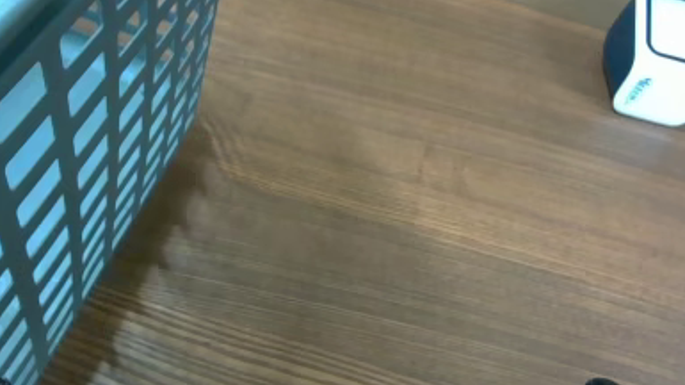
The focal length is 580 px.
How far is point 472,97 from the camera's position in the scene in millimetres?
592

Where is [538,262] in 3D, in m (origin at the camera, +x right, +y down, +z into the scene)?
(0.159, 0.058, 0.481)

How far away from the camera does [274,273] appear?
1.368ft

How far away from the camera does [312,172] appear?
483 millimetres

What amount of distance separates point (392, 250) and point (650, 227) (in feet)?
0.83

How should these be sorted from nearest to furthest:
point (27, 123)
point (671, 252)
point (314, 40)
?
1. point (27, 123)
2. point (671, 252)
3. point (314, 40)

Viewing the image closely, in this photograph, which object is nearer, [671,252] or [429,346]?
[429,346]

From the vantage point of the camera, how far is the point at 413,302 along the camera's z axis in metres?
0.43

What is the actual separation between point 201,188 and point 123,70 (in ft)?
0.69

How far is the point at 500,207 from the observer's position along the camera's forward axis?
0.51 m

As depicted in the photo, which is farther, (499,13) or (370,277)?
(499,13)

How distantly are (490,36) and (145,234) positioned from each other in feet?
1.47

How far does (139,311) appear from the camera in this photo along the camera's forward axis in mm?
375

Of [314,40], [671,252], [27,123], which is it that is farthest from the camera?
[314,40]

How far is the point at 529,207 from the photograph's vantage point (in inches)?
20.33

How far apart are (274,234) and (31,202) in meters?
0.24

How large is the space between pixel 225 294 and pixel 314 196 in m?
0.11

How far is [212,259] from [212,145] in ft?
0.36

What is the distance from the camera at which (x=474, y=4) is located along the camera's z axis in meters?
0.70

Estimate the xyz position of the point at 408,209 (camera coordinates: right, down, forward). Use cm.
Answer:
(5.4, 1.4, 48.3)

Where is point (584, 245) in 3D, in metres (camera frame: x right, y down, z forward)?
(0.205, 0.045, 0.505)

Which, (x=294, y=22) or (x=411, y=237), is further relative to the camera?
(x=294, y=22)

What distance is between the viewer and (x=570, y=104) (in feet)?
2.03
